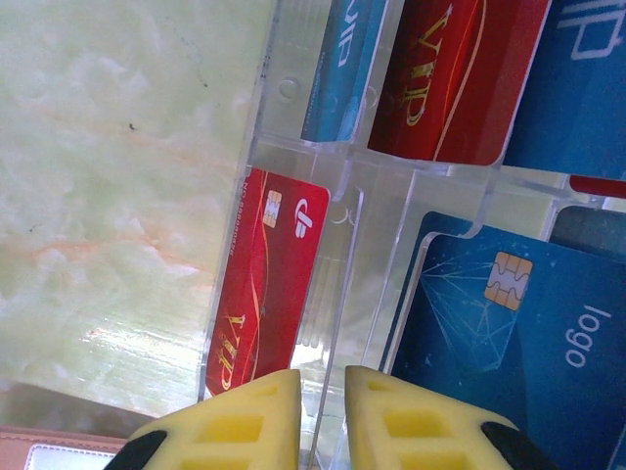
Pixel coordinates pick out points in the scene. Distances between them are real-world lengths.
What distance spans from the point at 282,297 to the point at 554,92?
0.270 ft

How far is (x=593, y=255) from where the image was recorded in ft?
0.226

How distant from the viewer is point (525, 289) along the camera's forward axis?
3.06 inches

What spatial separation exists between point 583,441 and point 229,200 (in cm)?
12.1

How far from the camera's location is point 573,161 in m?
0.072

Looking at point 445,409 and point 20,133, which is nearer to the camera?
point 445,409

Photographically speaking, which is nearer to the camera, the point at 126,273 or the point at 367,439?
the point at 367,439

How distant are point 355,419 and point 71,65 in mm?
144

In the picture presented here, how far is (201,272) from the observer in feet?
0.485

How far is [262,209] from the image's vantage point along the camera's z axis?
0.125 m

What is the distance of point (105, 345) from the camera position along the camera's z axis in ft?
0.491

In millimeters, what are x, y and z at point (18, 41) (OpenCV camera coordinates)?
(-101, -65, 128)

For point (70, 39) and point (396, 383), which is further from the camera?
point (70, 39)

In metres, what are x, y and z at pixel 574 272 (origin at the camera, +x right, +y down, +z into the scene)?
(0.049, 0.007, 0.071)

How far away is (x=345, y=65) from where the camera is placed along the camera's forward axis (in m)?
0.105

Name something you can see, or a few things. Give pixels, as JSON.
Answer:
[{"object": "clear tray", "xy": [357, 206]}]

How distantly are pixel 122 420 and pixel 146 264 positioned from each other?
0.068 m

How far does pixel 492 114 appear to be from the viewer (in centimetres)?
7.6
